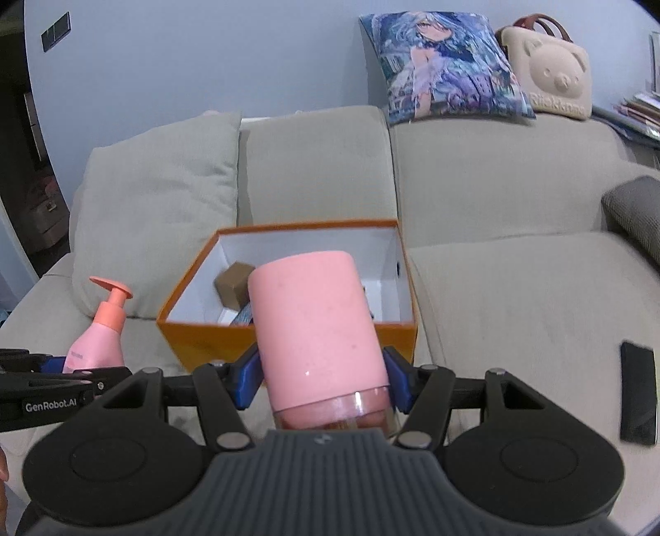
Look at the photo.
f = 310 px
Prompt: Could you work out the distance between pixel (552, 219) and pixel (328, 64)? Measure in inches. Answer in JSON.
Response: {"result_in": 27}

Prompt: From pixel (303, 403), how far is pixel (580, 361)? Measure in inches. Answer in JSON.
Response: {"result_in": 17}

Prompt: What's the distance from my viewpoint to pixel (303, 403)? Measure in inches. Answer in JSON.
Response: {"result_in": 4}

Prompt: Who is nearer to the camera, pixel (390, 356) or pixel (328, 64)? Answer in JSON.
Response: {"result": "pixel (390, 356)"}

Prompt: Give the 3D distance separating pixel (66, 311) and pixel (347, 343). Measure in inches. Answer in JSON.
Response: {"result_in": 30}

